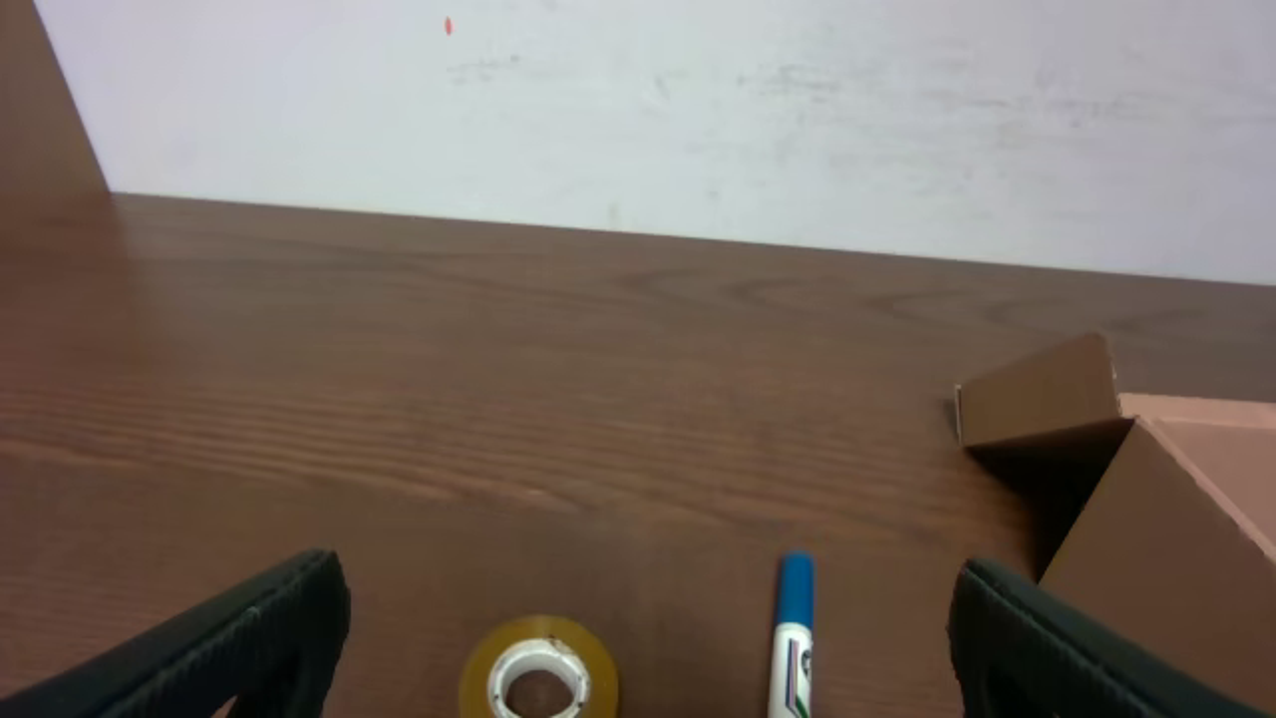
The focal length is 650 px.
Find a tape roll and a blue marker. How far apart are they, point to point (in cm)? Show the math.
Tape roll: pixel (539, 641), depth ≈ 23.9 cm
Blue marker: pixel (794, 607), depth ≈ 26.2 cm
Gap across the image ≈ 10.0 cm
Depth gap = 26.2 - 23.9 = 2.3 cm
Total distance = sqrt(gap across the image^2 + depth gap^2) = sqrt(10.0^2 + 2.3^2) = 10.3 cm
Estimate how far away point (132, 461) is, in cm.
33.0
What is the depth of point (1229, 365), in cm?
46.2
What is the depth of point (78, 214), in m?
0.585
